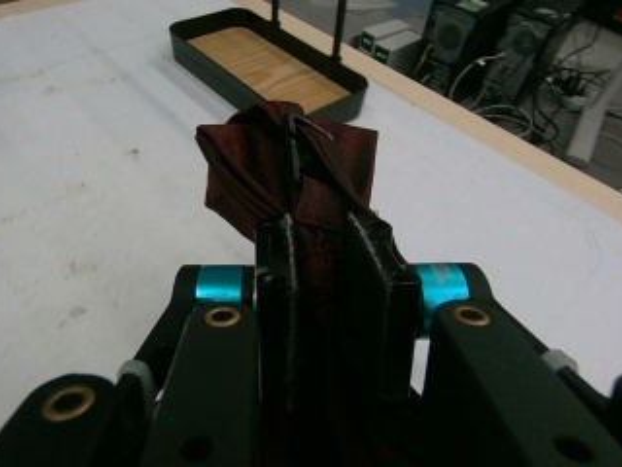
Question: Taking 0.02 m as the threshold, is the spot at column 86, row 421 beyond it from the camera? Answer in JSON.
Answer: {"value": true}

Question: Work out how far the spot at column 370, row 51 is from the camera's viewpoint. Measure in metres. No need to be exact. Answer in JSON.
Answer: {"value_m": 1.70}

Question: Please tell me whether the spot at column 455, row 98 or the spot at column 94, row 178 is farther from the camera. Answer in JSON.
Answer: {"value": "spot at column 455, row 98"}

Question: Is it the spot at column 193, row 178 or the spot at column 138, row 104 that's farther from the camera? Answer in JSON.
Answer: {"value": "spot at column 138, row 104"}

